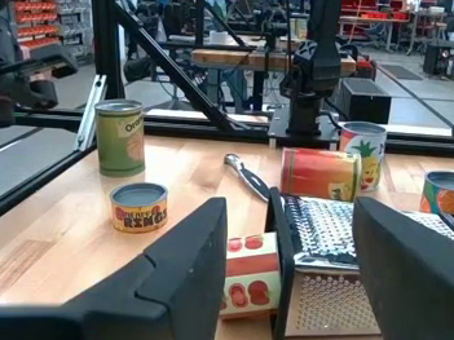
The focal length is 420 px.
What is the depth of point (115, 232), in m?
0.463
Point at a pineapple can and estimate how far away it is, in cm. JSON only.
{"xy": [364, 136], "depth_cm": 57.4}
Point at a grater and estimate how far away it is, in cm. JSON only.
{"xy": [324, 303], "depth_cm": 30.9}
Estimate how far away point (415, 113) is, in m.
3.765
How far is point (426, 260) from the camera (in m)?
0.072
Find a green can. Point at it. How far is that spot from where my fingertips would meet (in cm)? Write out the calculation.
Where the fingertips would meet: pixel (298, 218), depth ~ 10.9 cm
Green can: pixel (119, 122), depth ~ 57.6 cm
Ahead = object depth - fingertip depth = 57.6 - 10.9 = 46.7 cm
Right of the fingertips ~ -20.0 cm
Down from the fingertips ~ -5.2 cm
Distance = sqrt(ahead**2 + right**2 + down**2) = sqrt(46.7**2 + (-20.0)**2 + (-5.2)**2) = 51.1 cm
